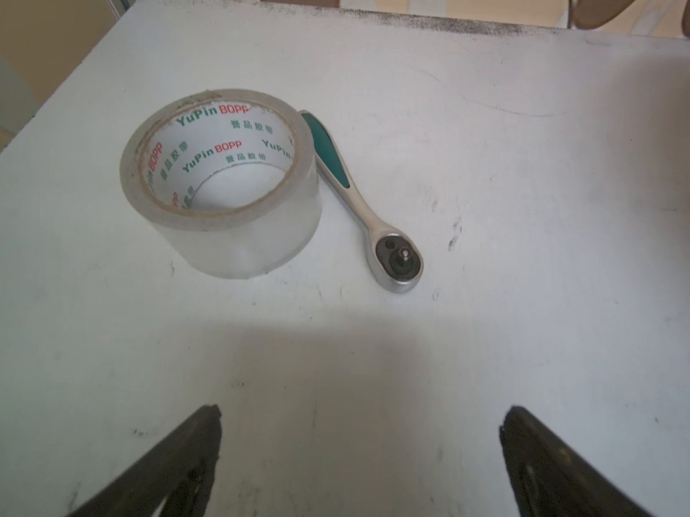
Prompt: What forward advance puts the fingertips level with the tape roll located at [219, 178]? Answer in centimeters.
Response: 14 cm

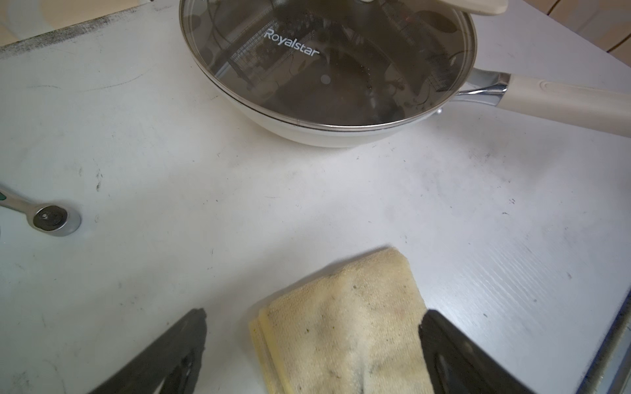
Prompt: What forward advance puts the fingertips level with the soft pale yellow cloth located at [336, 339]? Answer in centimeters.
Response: 5 cm

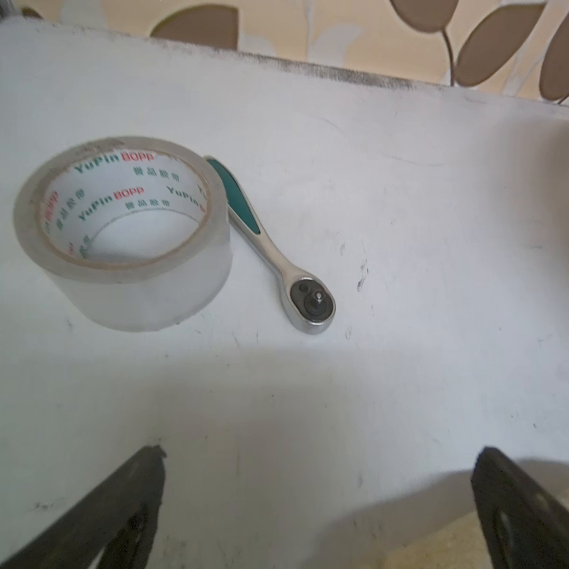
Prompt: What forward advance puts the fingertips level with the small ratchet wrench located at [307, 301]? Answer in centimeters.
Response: 9 cm

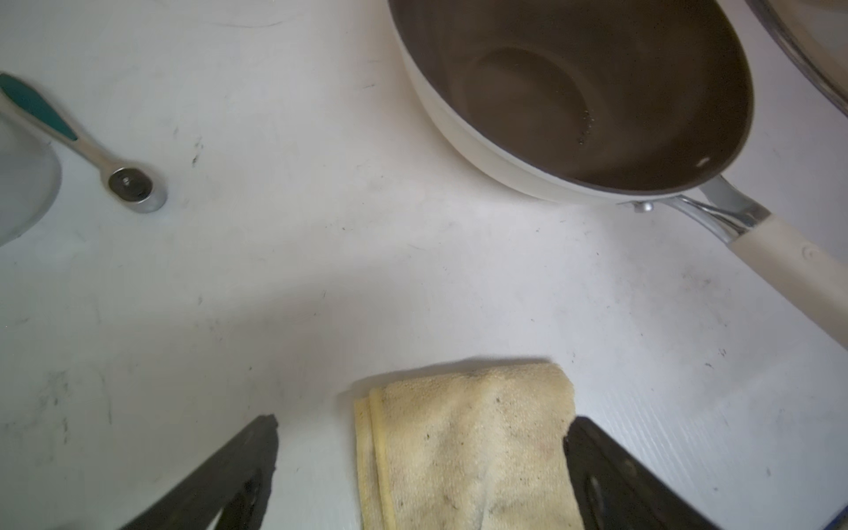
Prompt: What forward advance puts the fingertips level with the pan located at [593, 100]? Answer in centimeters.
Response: 30 cm

